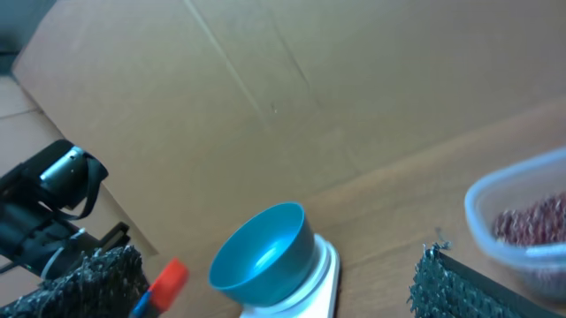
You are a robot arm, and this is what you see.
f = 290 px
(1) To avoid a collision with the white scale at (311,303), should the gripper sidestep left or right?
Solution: Left.
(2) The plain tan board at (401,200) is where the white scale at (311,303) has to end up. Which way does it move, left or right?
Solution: Right.
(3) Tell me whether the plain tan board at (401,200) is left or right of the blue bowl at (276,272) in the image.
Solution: Right.
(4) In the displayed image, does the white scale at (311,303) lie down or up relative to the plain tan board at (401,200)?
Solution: Down.
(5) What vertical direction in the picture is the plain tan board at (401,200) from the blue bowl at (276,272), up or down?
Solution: Up.
